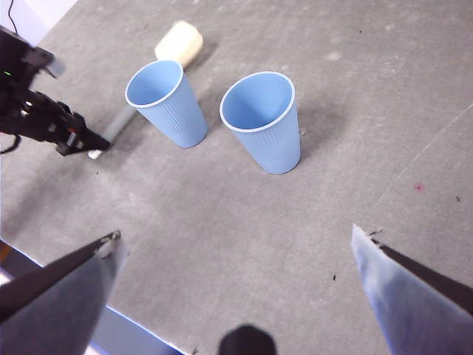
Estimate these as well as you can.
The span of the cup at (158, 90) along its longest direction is 121 mm.
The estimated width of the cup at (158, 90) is 70 mm.
